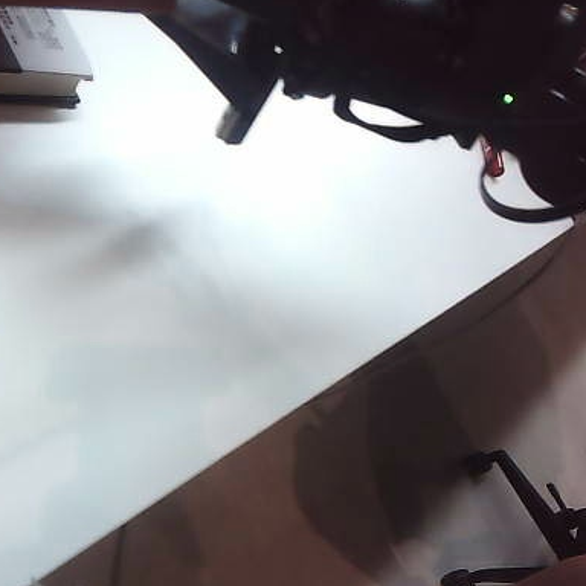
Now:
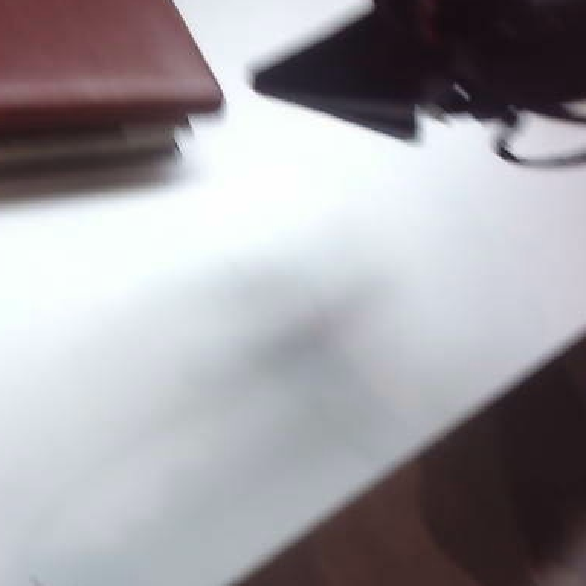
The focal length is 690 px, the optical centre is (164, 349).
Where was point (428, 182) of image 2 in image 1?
[316, 159]
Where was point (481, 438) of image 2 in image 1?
[352, 422]
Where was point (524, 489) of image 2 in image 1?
[388, 469]
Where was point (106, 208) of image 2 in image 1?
[1, 146]
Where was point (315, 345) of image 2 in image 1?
[207, 301]
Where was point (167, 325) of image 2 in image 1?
[61, 270]
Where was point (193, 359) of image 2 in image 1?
[87, 305]
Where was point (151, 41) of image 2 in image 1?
out of view
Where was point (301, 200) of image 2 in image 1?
[198, 162]
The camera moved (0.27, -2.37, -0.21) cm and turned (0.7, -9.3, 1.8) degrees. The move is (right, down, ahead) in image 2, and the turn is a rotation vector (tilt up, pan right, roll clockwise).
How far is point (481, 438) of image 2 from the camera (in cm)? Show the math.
In image 1: (352, 422)
Lens distortion: small
Without the rotation = (352, 422) rotated by (-0.7, 9.3, -1.8) degrees = (482, 427)
Shift in y = 427 - 438 = -11 px
Pixels from centre = 427 - 349 = 78 px
Depth = (focal length · move down - pixels from centre · move ahead) / shift = (690 · (-2.37) - 78 · (-0.21)) / (-11) = (-1635.3 - (-16.38)) / (-11) = -1618.92 / (-11) = 147.2 cm
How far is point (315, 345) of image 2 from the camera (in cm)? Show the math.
In image 1: (207, 301)
Lens distortion: small
Without the rotation = (207, 301) rotated by (-0.7, 9.3, -1.8) degrees = (320, 305)
Shift in y = 305 - 345 = -40 px
Pixels from centre = 305 - 349 = -44 px
Depth = (focal length · move down - pixels from centre · move ahead) / shift = (690 · (-2.37) - (-44) · (-0.21)) / (-40) = (-1635.3 - 9.24) / (-40) = -1644.54 / (-40) = 41.1 cm
